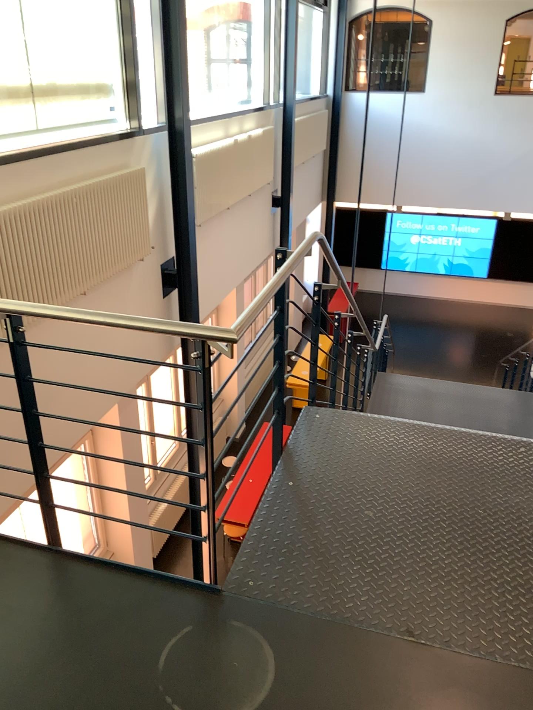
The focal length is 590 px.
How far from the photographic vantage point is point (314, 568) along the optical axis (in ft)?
6.94

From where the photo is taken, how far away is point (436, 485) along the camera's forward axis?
256 cm

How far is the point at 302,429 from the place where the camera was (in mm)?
2936

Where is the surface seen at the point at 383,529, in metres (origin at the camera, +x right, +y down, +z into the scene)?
(0.46, 0.71, 2.30)

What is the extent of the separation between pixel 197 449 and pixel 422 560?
938 millimetres

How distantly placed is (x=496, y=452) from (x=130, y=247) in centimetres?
326

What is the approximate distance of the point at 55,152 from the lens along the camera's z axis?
3.98 m

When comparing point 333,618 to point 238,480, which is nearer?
point 333,618

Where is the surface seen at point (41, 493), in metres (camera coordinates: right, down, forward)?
(-0.84, 0.55, 2.21)

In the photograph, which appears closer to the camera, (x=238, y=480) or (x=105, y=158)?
(x=238, y=480)

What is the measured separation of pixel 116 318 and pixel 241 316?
0.39m

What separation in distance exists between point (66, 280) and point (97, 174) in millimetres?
891

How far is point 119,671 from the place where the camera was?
1737 mm

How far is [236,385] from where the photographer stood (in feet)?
6.95

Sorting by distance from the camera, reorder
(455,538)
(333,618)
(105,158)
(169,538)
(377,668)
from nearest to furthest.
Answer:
1. (377,668)
2. (333,618)
3. (169,538)
4. (455,538)
5. (105,158)

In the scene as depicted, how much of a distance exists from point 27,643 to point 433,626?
1.28 metres

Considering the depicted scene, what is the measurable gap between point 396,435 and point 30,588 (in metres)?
1.76

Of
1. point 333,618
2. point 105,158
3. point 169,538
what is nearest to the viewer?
point 333,618

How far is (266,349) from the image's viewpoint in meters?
2.55

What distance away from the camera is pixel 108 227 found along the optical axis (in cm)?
448

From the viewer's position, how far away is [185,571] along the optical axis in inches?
81.7

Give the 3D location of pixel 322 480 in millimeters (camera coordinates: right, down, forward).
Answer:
(248, 581, 2586)
